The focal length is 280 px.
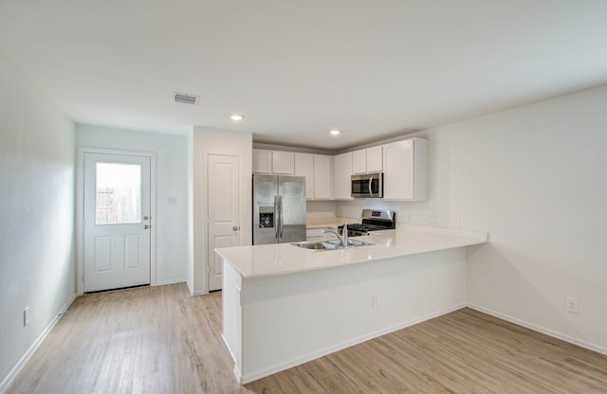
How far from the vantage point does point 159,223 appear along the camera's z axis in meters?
4.42

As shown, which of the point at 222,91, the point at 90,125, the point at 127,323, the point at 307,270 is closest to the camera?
the point at 307,270

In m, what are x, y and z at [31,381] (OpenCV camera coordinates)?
(-2.05, 1.39, 2.09)

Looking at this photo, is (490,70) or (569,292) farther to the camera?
(569,292)

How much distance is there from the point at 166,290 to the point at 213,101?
294cm

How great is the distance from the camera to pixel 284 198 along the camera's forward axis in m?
4.38

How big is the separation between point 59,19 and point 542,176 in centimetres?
407

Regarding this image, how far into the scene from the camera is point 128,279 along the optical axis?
4.23 m

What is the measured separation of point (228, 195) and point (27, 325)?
2398 mm

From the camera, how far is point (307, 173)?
515cm

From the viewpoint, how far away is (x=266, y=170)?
15.4ft

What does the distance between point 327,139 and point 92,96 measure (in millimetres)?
3178

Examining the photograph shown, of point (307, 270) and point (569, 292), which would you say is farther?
point (569, 292)

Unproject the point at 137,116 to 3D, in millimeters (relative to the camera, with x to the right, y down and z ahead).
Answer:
(-2046, -991, 3438)

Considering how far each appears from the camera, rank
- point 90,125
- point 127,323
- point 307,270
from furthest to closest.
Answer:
point 90,125 → point 127,323 → point 307,270

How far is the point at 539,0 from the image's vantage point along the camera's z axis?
139 cm

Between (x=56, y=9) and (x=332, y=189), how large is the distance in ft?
14.7

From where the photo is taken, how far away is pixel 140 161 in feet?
14.1

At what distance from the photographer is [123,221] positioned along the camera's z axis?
13.8ft

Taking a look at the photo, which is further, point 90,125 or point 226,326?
point 90,125

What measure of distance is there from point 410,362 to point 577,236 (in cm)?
198

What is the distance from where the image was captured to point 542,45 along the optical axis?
5.92ft

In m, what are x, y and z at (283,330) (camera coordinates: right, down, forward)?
(-0.17, 1.08, 2.25)
